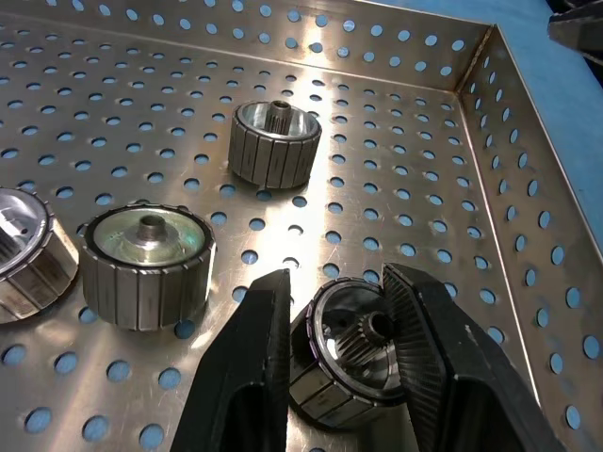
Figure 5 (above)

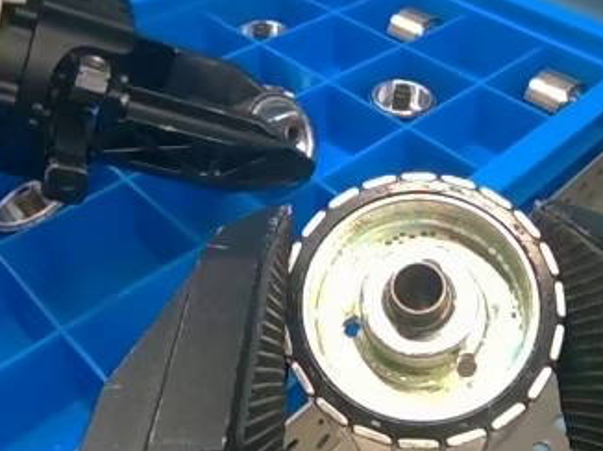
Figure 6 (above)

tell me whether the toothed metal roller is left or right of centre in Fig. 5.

left

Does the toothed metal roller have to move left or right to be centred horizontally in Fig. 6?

left

